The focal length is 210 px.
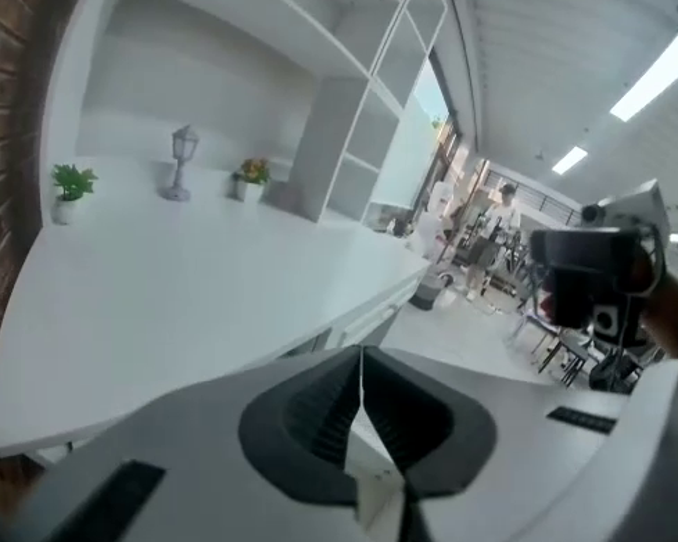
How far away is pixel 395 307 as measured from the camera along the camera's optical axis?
1.963ft

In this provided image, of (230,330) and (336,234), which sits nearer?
(230,330)

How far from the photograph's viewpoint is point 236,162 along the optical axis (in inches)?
26.64

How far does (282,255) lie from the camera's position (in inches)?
17.11

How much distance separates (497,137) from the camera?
2.73 metres

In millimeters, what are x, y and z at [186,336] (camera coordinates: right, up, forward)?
(-165, -73, 201)

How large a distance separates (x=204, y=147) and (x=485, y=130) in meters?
4.37

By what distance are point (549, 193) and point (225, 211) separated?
4954mm

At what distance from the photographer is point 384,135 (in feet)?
2.52

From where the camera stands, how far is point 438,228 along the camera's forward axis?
8.208 feet

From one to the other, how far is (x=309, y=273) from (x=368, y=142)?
2.384 ft

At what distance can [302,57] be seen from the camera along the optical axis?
469 millimetres

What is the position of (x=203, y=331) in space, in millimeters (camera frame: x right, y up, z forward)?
(-153, -71, 216)

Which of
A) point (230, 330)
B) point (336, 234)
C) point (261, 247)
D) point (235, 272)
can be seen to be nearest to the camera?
point (230, 330)

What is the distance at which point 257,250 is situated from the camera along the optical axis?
0.42 m

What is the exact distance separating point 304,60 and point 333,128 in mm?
258

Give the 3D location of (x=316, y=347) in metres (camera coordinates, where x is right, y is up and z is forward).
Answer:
(-0.038, -0.129, 0.347)

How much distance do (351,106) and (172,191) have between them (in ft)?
1.96

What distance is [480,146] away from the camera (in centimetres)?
310.6

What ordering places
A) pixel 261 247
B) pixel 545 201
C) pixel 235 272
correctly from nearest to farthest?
1. pixel 235 272
2. pixel 261 247
3. pixel 545 201

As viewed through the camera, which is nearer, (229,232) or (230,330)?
(230,330)

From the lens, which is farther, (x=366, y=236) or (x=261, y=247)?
(x=366, y=236)

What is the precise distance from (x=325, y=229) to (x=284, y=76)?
0.61 meters
